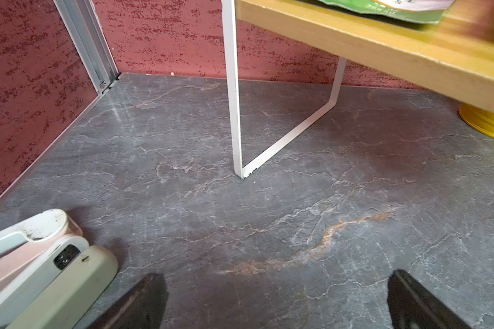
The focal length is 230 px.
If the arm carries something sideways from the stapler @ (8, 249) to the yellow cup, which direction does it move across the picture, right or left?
Right.
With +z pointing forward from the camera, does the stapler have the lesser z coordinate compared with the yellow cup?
Yes.
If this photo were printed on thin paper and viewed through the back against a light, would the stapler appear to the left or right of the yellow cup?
Right.
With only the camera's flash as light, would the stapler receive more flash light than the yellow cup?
Yes.
